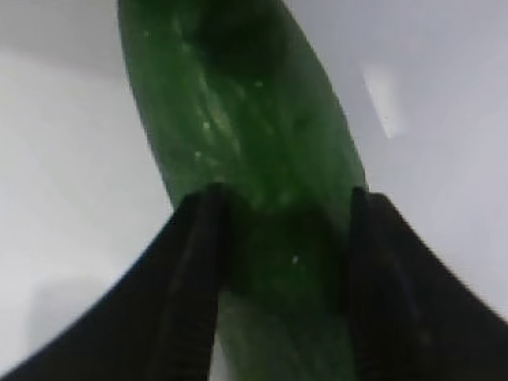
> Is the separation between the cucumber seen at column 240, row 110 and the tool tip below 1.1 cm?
No.
